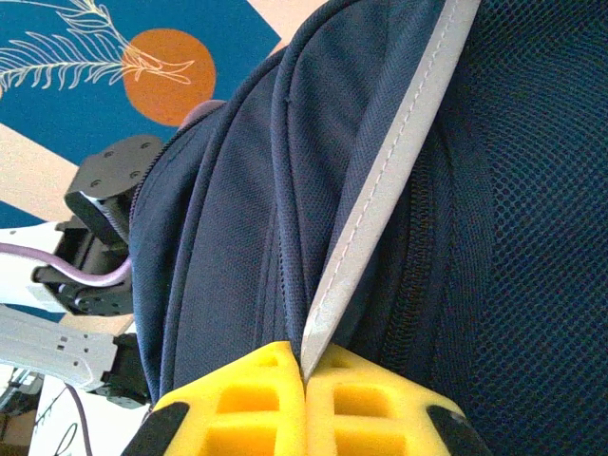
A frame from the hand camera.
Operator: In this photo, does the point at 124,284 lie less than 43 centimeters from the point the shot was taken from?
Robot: Yes.
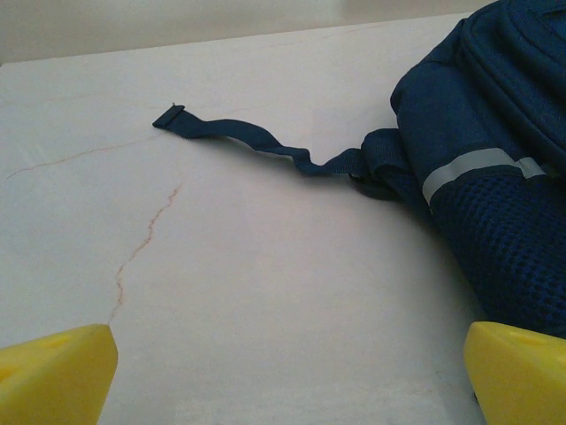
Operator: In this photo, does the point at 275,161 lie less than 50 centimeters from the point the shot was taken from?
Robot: Yes.
